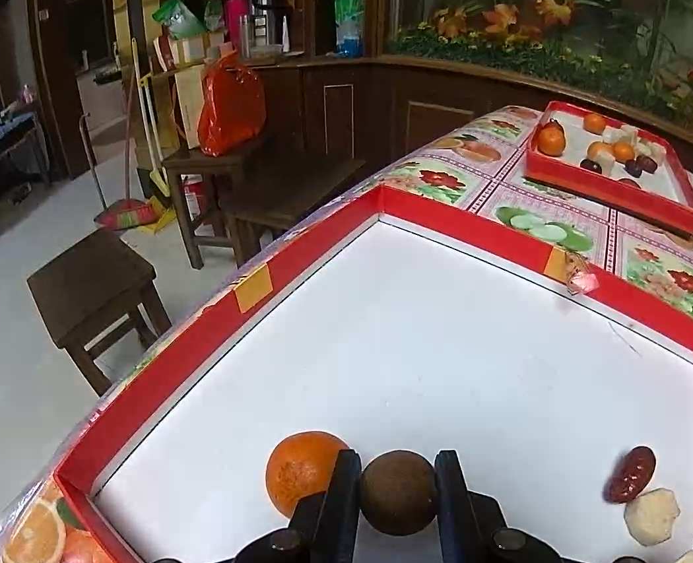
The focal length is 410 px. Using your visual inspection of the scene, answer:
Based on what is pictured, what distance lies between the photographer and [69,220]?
7.195 ft

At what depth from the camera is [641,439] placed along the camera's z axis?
0.152 m

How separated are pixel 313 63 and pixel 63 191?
8.342ft

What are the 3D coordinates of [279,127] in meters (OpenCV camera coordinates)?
(-0.253, -0.570, 1.414)

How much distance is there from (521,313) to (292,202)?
0.897 meters

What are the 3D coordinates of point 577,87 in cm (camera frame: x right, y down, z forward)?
(68.7, -65.2, 103.2)

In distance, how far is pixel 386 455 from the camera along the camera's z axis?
0.107 meters

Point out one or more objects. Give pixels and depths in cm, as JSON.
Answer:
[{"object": "large red-rimmed tray", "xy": [296, 257], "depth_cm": 23.2}, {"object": "orange", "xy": [299, 472], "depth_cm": 12.0}, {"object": "round brown fruit", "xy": [400, 492], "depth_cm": 9.7}]

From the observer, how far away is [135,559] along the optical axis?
114 mm

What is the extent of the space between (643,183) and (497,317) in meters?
0.367

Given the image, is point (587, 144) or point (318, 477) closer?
point (318, 477)

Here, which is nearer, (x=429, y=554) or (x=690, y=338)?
(x=429, y=554)

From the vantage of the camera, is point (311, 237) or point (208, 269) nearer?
point (311, 237)

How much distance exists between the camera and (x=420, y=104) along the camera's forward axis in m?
1.294

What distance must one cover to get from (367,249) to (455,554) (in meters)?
0.216

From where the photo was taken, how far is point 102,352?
1121 mm

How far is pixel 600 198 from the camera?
0.352 meters

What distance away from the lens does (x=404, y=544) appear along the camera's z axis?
0.126 m
